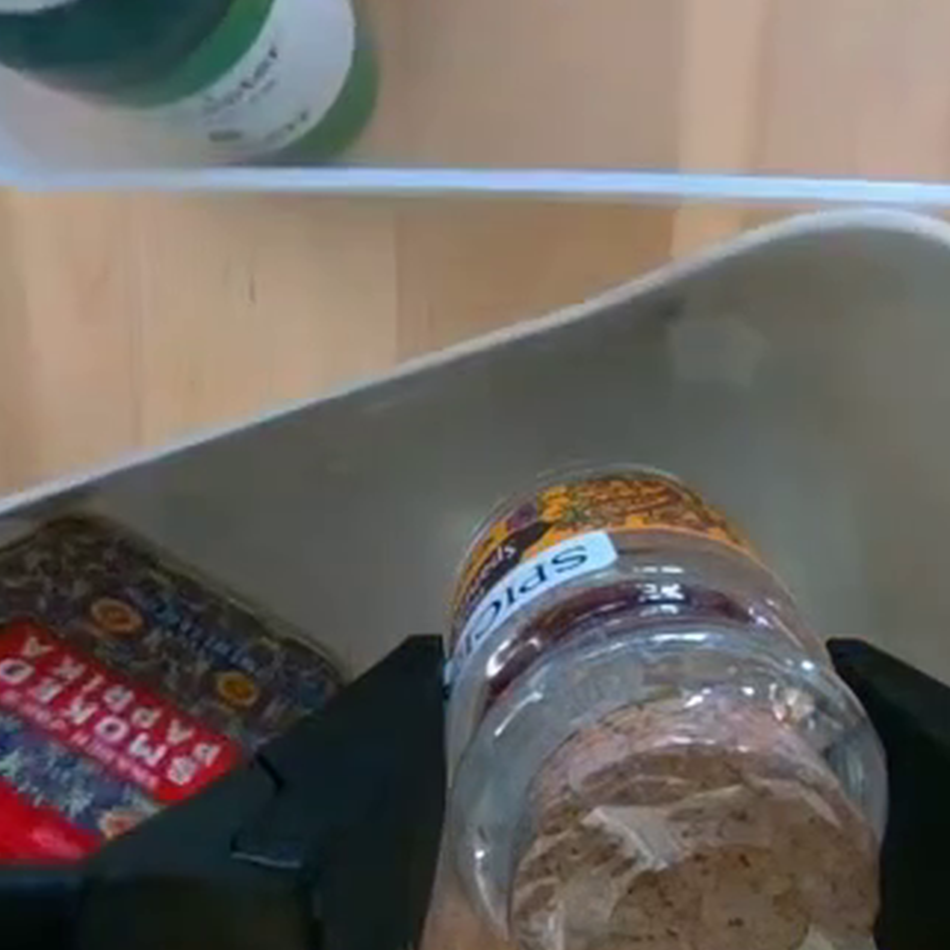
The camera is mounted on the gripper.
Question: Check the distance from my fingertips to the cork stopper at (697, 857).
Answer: Around 0.036 m to the cork stopper at (697, 857).

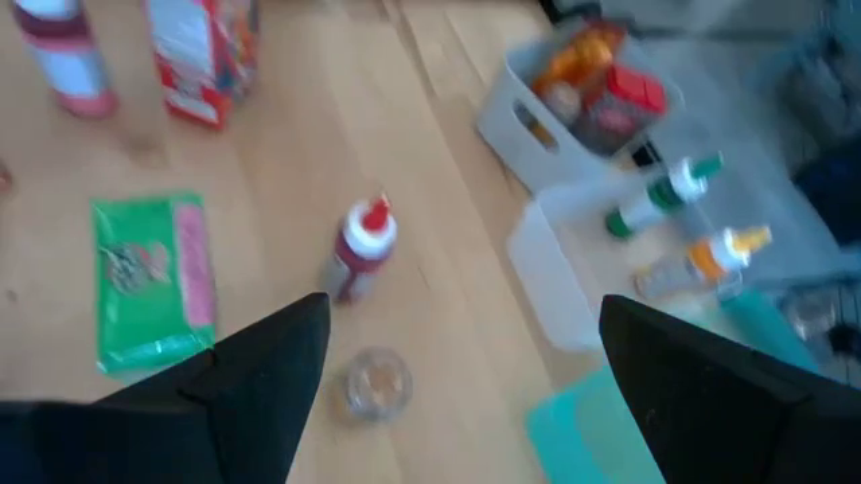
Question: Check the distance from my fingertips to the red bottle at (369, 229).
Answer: Around 0.140 m to the red bottle at (369, 229).

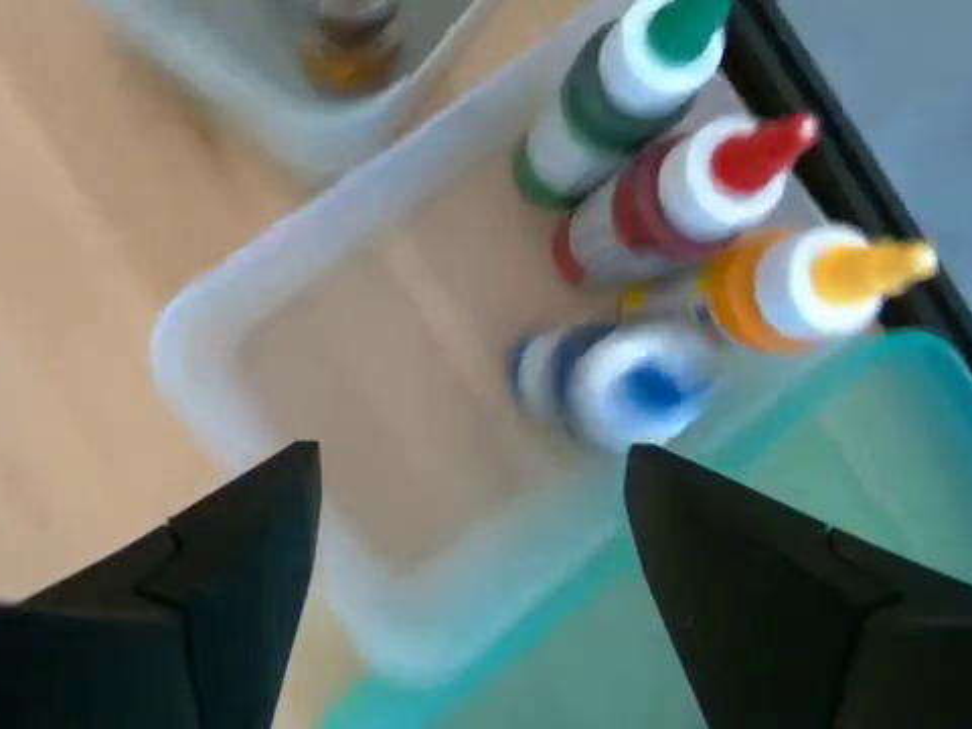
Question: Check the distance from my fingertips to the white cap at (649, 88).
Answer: Around 0.116 m to the white cap at (649, 88).

